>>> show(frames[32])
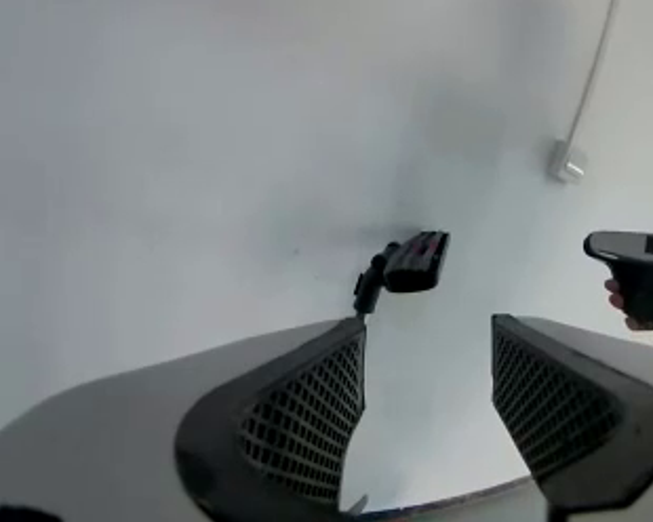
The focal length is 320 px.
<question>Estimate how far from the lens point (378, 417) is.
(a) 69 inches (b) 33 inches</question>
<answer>(b) 33 inches</answer>
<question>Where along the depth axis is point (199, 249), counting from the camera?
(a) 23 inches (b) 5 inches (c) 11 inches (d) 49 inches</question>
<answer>(a) 23 inches</answer>
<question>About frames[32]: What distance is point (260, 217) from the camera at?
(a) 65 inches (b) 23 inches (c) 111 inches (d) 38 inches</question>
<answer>(b) 23 inches</answer>
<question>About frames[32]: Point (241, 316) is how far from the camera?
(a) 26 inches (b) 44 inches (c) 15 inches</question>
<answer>(a) 26 inches</answer>
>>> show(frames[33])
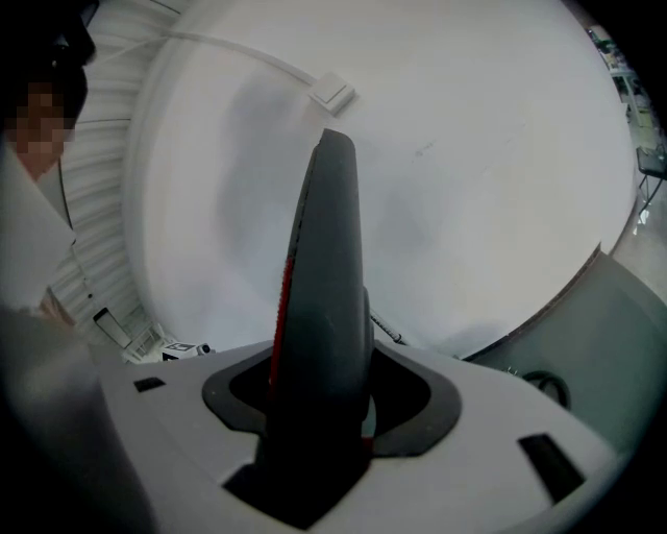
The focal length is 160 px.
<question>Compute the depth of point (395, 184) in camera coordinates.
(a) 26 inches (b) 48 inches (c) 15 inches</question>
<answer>(c) 15 inches</answer>
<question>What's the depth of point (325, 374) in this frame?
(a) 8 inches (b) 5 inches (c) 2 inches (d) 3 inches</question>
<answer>(d) 3 inches</answer>
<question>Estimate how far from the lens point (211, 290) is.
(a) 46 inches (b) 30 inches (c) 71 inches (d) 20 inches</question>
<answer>(b) 30 inches</answer>
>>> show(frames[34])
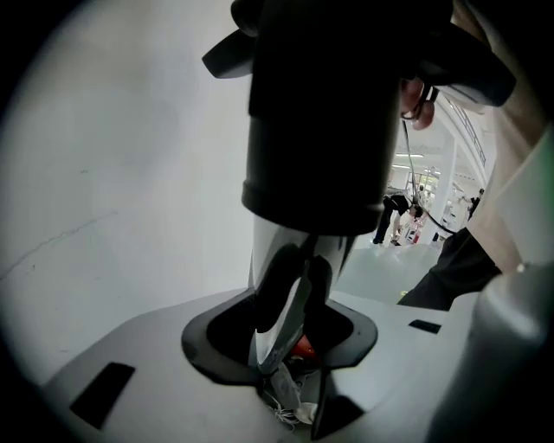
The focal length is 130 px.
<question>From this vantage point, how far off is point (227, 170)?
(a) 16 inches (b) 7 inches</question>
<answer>(a) 16 inches</answer>
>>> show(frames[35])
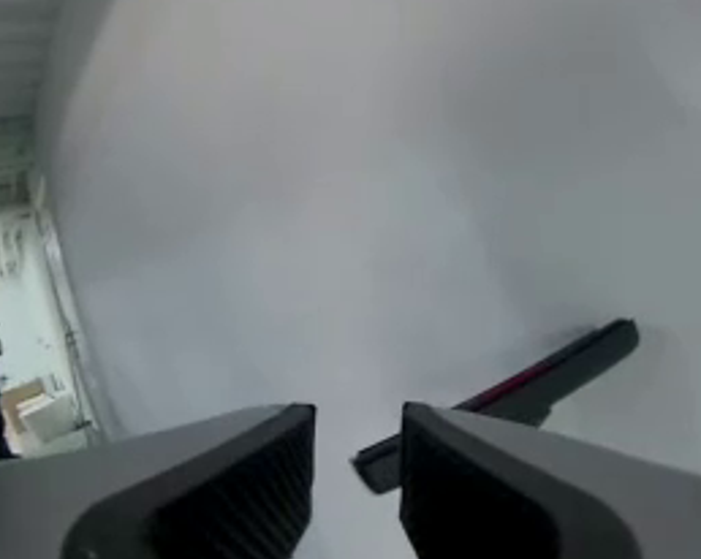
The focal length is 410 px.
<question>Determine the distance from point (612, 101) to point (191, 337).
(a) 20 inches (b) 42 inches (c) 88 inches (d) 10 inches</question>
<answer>(b) 42 inches</answer>
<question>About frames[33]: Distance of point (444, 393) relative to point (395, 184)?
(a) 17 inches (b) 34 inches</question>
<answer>(a) 17 inches</answer>
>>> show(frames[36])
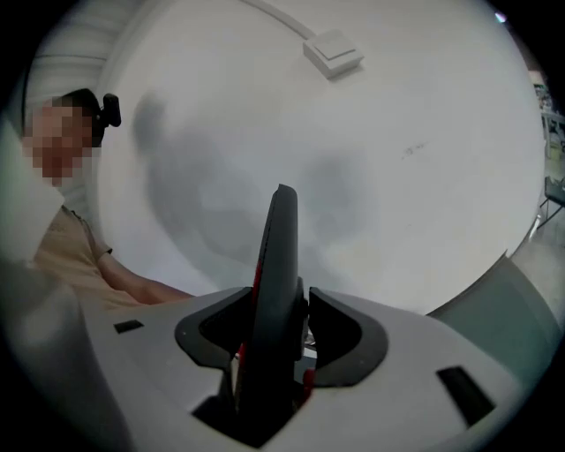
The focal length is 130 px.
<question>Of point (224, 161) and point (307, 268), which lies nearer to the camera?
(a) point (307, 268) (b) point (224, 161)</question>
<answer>(b) point (224, 161)</answer>
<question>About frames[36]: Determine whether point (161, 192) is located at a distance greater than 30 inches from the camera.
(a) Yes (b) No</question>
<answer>(b) No</answer>
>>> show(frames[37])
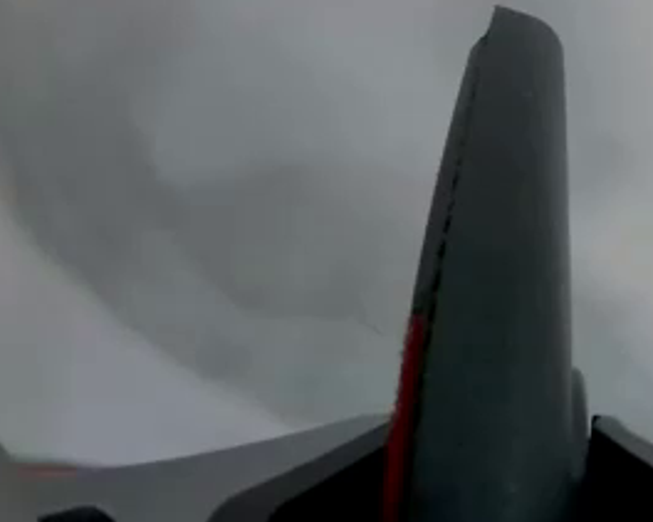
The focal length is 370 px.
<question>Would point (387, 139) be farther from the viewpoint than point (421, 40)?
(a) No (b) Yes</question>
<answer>(b) Yes</answer>
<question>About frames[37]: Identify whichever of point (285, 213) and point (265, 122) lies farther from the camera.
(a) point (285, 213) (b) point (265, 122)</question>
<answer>(a) point (285, 213)</answer>
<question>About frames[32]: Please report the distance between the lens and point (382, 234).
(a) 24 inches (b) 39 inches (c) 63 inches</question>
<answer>(a) 24 inches</answer>
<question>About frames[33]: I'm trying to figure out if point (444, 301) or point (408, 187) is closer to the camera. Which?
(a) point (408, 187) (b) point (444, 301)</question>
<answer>(a) point (408, 187)</answer>
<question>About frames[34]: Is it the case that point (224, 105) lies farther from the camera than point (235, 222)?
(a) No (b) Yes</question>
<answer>(a) No</answer>
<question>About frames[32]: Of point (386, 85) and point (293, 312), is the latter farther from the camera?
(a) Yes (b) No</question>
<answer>(a) Yes</answer>
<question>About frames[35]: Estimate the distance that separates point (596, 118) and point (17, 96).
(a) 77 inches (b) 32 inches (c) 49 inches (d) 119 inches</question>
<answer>(d) 119 inches</answer>
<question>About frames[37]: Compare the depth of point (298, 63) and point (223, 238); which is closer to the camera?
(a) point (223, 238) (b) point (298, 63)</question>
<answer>(b) point (298, 63)</answer>
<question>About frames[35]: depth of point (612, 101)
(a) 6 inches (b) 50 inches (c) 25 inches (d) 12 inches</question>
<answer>(d) 12 inches</answer>
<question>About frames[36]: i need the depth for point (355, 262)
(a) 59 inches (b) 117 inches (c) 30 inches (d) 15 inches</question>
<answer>(d) 15 inches</answer>
